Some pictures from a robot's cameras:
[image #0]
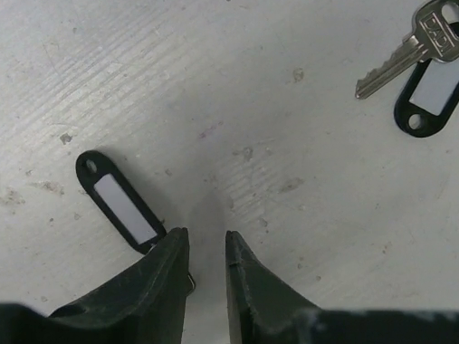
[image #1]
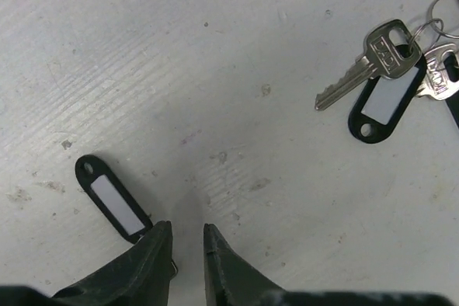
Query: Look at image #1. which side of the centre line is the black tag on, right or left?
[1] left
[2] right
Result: 2
